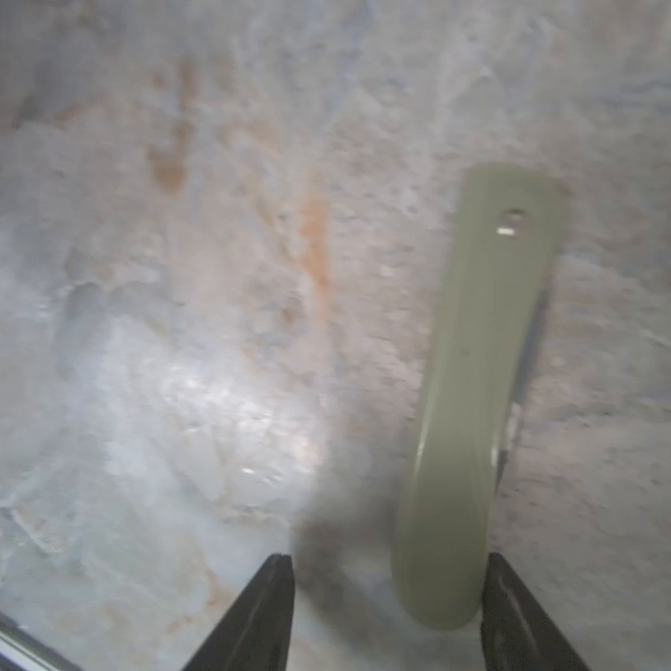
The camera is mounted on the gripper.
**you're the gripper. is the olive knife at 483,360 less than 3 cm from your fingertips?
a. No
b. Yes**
a

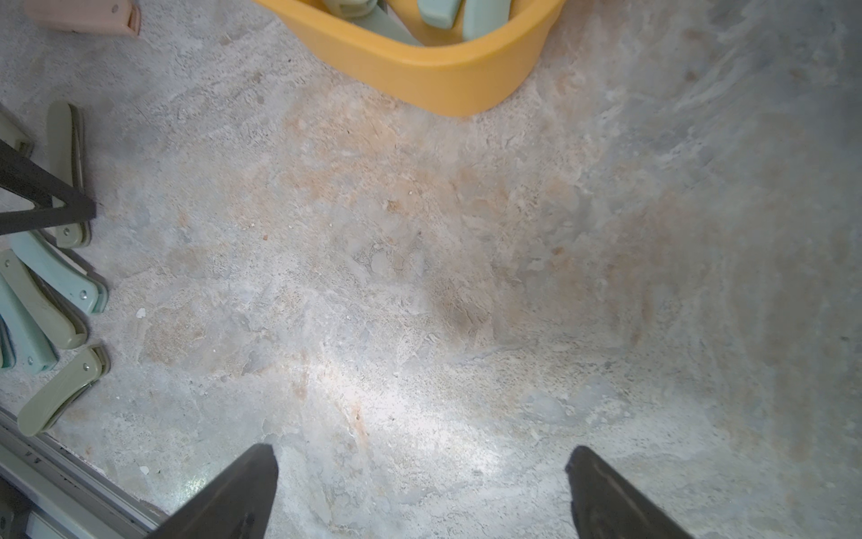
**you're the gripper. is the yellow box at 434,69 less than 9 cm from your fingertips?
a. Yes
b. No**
b

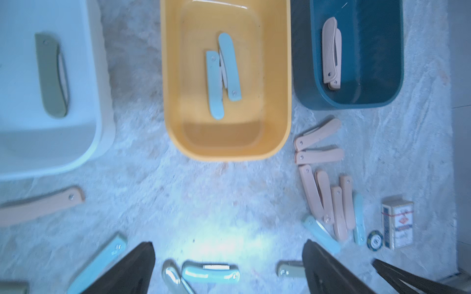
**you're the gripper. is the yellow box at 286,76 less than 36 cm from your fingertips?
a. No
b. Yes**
b

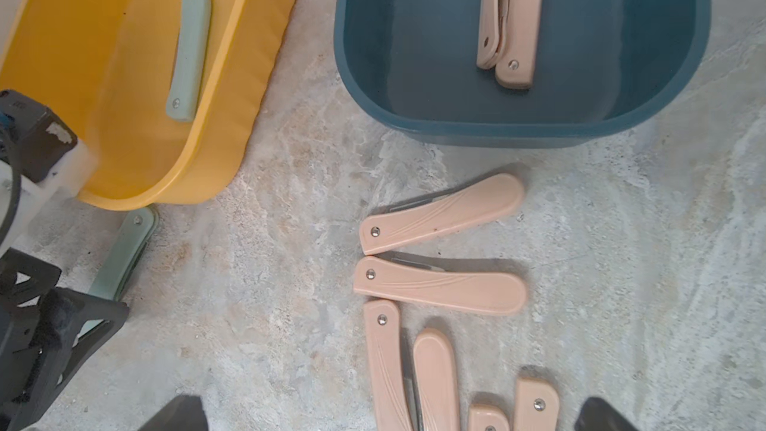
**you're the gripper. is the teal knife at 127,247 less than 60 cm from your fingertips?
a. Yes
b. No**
a

